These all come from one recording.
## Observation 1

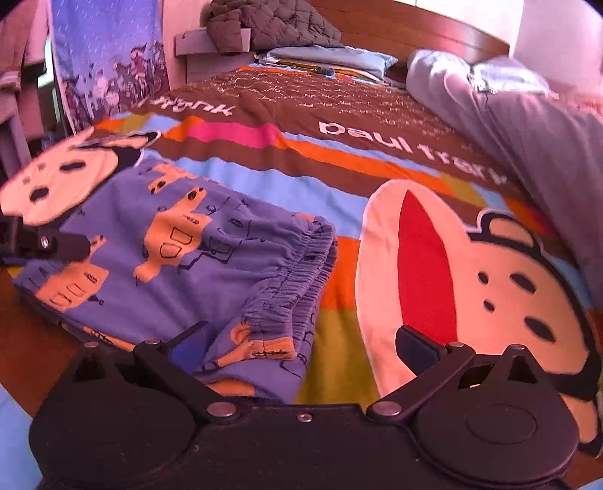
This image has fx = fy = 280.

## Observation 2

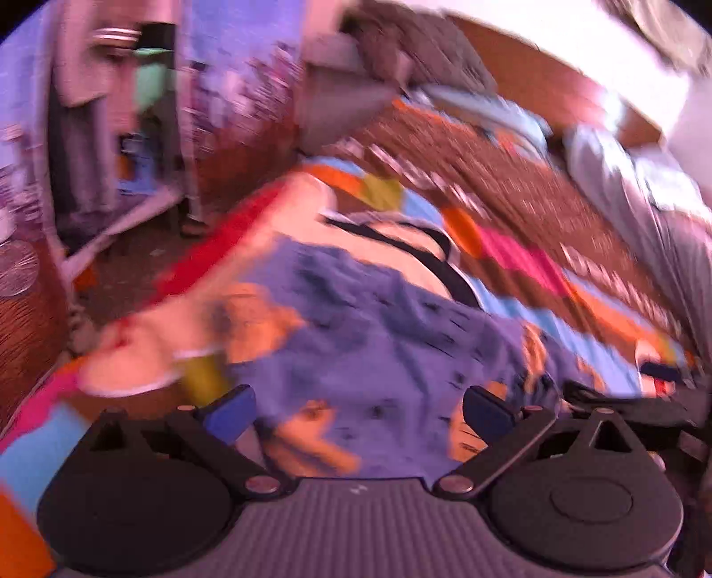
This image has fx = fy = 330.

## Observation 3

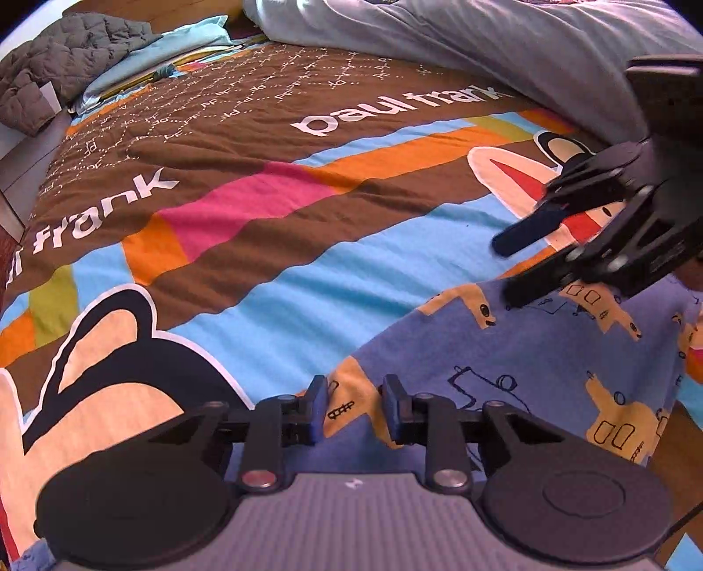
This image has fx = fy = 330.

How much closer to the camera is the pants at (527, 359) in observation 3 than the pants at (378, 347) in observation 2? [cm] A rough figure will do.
4 cm
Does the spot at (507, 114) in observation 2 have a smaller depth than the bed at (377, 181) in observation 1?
nope
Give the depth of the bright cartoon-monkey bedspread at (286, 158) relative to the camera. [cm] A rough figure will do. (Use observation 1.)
36 cm
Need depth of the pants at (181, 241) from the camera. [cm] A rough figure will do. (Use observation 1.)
20 cm
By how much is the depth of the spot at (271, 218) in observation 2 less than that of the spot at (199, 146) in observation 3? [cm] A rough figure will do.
9 cm
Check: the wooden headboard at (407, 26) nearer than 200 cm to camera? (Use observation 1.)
yep
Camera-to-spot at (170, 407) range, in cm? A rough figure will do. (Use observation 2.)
15 cm
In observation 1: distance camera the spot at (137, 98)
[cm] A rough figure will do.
86 cm
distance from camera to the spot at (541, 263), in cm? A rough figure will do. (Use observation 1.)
28 cm
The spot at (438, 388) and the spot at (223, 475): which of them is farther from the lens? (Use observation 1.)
the spot at (438, 388)
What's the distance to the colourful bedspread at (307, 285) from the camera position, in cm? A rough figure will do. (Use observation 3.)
22 cm
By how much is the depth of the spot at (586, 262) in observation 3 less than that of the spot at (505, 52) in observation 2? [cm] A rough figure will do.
110 cm
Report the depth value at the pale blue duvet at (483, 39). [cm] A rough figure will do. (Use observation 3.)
43 cm
